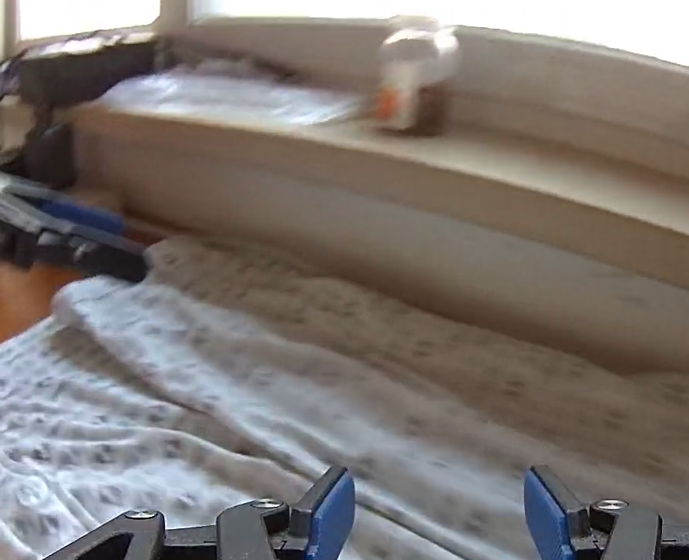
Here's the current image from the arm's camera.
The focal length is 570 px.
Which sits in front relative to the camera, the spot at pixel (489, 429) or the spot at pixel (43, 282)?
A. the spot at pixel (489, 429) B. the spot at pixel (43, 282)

A

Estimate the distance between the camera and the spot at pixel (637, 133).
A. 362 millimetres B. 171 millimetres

A

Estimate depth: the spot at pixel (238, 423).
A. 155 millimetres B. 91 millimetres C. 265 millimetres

C

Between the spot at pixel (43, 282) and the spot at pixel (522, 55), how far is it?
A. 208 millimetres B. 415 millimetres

B

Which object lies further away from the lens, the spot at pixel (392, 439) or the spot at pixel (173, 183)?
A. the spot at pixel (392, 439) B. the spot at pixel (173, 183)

B

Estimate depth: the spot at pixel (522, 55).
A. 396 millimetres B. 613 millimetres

A

